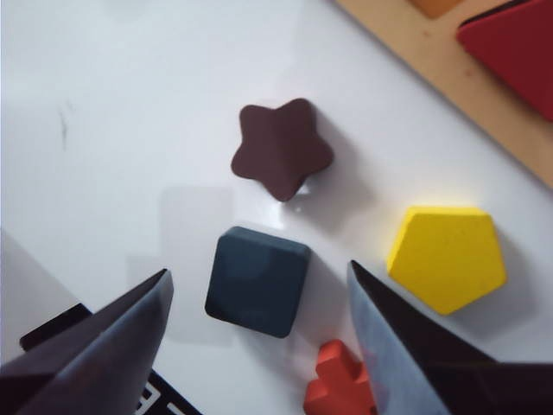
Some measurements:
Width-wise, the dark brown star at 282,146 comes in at 3.2 centimeters.
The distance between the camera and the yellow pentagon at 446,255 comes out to 12.5 centimeters.
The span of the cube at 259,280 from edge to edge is 3.4 centimeters.
